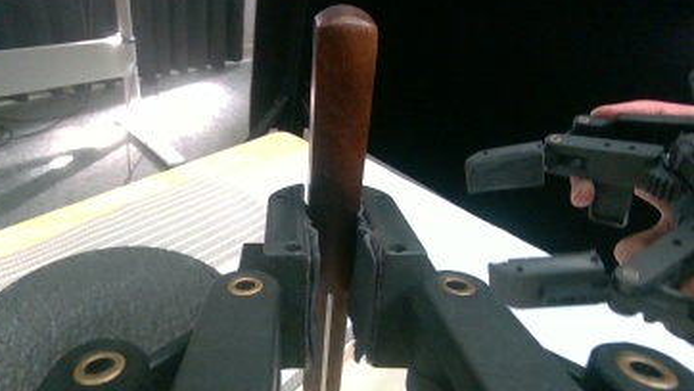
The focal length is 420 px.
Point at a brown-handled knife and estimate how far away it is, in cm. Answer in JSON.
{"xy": [346, 29], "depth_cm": 7.5}
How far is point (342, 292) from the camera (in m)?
0.098
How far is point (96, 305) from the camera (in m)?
0.329
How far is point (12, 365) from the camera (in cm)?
28.2
